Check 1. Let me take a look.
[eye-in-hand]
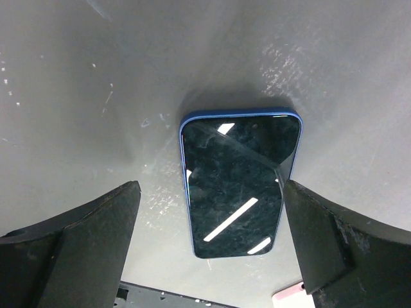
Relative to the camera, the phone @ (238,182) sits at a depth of 0.168 m.
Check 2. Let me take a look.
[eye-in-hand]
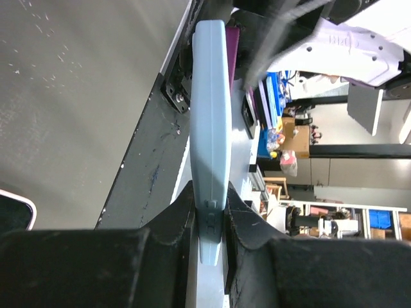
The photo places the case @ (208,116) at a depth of 0.071 m.
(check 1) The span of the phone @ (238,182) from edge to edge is 0.068 m.
